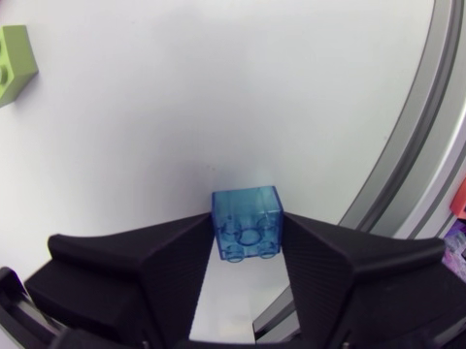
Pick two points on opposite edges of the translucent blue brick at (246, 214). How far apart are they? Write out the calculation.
Real size ≈ 3.3 cm
Endpoints: (244, 189), (251, 256)
Size in pixels = √((251 − 244)² + (256 − 189)²) = 67 px
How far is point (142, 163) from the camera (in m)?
0.095
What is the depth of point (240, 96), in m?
0.088
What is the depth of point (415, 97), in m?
0.090
